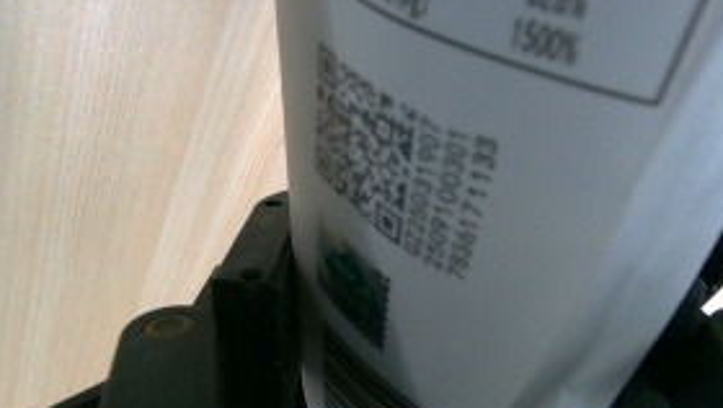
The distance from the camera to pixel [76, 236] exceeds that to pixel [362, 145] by 18 centimetres.
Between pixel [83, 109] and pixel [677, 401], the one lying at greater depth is pixel [83, 109].
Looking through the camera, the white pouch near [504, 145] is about 5 centimetres away.
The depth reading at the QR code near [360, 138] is 6 centimetres.
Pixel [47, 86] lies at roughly 19 centimetres from the camera.
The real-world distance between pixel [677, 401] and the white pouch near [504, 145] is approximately 5 centimetres.
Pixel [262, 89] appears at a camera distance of 26 centimetres.
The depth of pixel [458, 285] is 6 centimetres.
